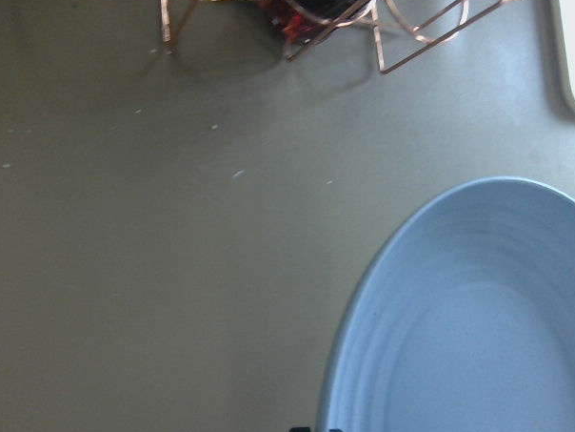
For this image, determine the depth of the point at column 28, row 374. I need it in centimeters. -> 21.9
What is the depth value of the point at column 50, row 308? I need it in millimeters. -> 227
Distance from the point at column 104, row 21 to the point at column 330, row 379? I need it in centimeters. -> 23.0
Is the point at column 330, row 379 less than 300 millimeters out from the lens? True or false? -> true
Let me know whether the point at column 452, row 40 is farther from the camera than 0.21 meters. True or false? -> true
